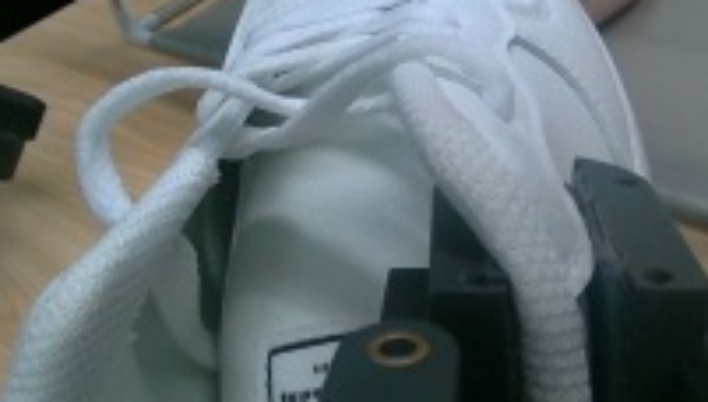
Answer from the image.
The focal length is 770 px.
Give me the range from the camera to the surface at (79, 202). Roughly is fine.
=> 0.46 m
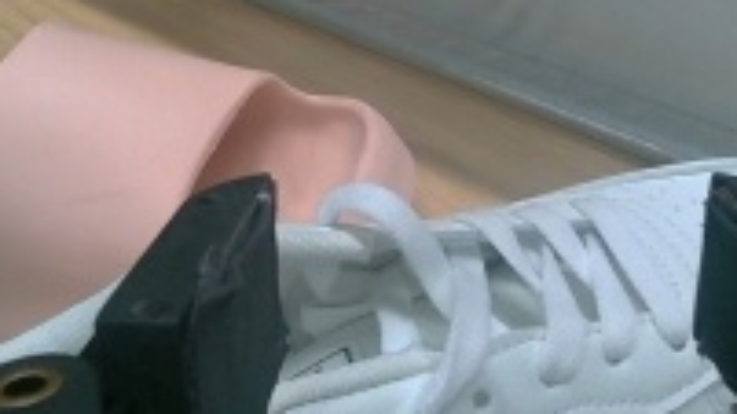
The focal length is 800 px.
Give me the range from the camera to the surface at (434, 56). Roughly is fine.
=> 0.35 m
